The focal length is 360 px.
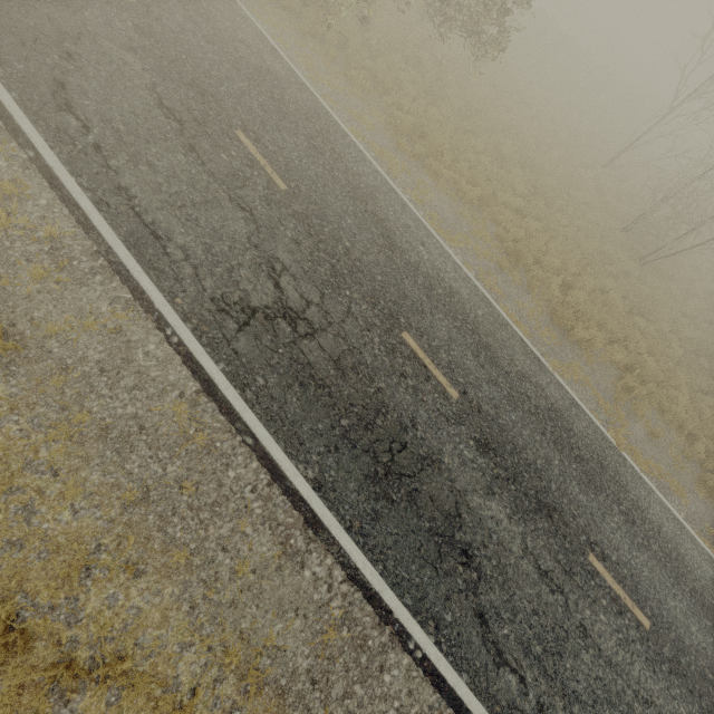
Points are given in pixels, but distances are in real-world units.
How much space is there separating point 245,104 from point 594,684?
13603mm

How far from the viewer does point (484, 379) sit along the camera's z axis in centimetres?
810

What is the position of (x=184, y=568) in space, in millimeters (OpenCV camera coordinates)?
(-2159, 2649, 4473)

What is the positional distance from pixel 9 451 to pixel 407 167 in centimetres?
1148

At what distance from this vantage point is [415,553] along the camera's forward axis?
5.68 m

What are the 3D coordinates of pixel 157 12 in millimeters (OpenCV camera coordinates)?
(-4768, -8240, 8547)

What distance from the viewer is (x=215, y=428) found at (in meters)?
5.32

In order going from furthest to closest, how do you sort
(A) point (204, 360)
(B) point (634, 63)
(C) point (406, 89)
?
(B) point (634, 63)
(C) point (406, 89)
(A) point (204, 360)

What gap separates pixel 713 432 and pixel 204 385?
51.3ft

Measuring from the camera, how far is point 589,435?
9.09 m

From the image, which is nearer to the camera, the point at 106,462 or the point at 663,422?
the point at 106,462

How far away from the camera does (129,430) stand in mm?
4852

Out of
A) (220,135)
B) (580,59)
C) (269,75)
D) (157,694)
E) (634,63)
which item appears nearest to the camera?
(157,694)

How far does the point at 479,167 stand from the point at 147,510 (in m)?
14.2

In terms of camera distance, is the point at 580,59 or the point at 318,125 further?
the point at 580,59

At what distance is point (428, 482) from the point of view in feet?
20.7

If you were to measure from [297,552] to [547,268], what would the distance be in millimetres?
12035

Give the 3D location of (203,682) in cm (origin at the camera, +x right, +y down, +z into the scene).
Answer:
(-176, 374, 411)

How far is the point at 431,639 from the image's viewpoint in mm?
5262

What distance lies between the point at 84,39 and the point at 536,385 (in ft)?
40.6

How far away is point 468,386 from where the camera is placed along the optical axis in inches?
305

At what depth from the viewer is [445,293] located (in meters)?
8.90

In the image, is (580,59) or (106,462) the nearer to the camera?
(106,462)
